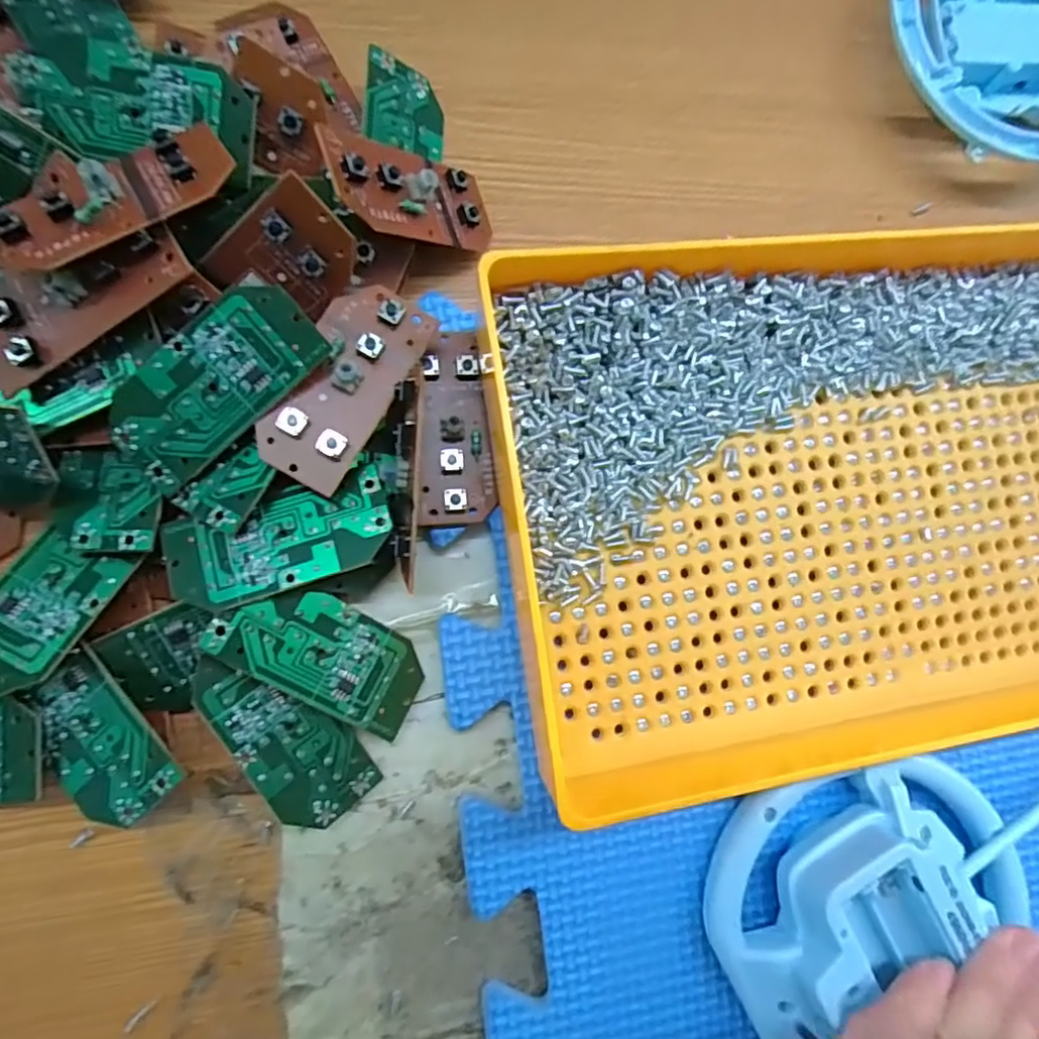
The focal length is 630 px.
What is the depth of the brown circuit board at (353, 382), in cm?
17.4
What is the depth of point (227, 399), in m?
0.162
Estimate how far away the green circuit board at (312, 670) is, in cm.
18.0
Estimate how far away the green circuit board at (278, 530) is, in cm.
17.3
